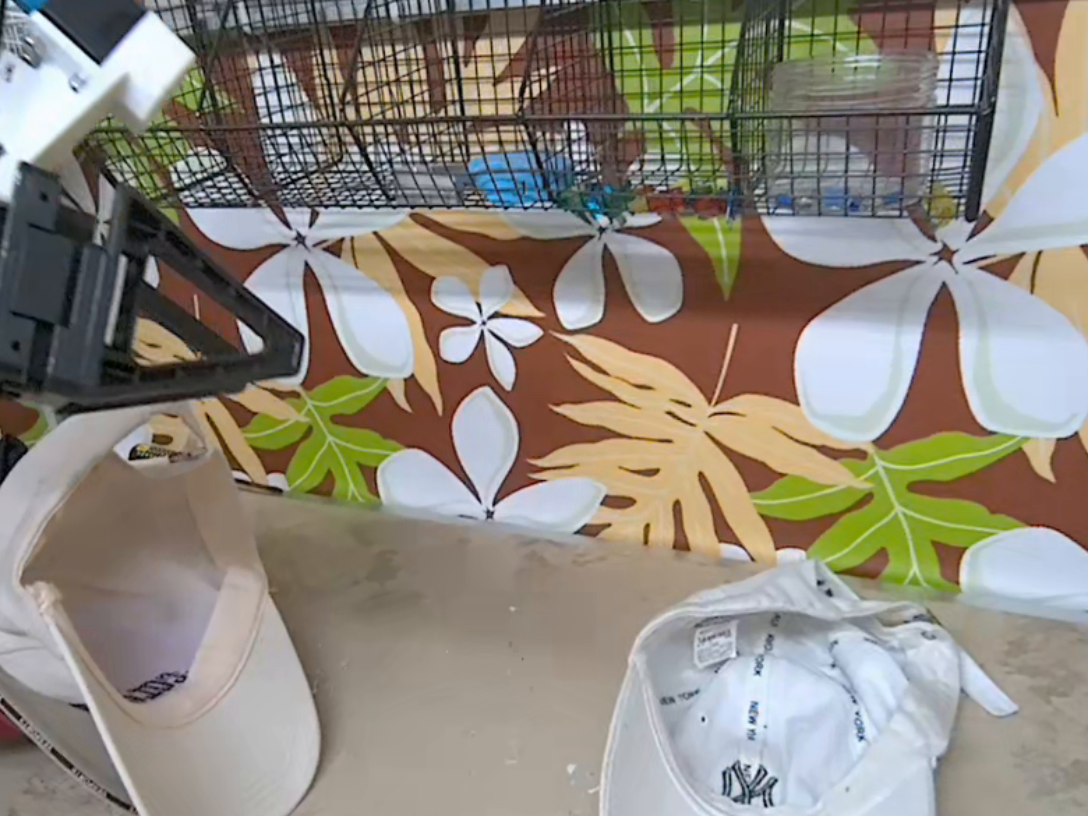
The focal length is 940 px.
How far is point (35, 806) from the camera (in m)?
0.576
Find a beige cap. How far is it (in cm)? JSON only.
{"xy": [122, 608], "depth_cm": 61.7}
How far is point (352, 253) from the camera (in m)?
0.788
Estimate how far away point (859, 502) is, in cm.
70.3
